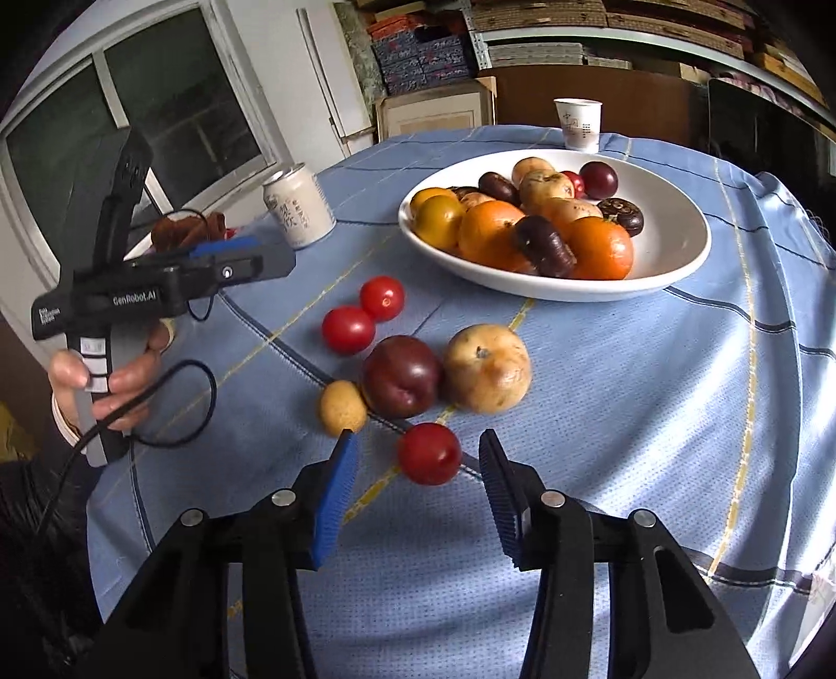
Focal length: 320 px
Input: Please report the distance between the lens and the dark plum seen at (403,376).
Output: 14.1 cm
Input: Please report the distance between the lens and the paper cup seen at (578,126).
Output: 33.0 cm
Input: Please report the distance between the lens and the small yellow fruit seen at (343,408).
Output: 14.7 cm
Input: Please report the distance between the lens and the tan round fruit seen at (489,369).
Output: 13.5 cm
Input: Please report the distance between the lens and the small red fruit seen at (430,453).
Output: 12.3 cm
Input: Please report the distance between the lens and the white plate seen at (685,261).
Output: 14.0 cm
